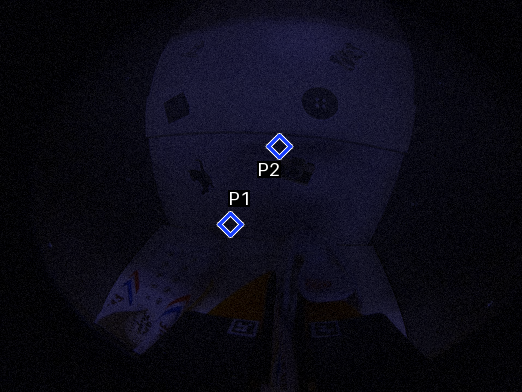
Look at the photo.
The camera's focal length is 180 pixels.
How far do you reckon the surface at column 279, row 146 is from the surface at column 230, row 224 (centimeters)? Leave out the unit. 14
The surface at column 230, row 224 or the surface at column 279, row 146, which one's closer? surface at column 279, row 146
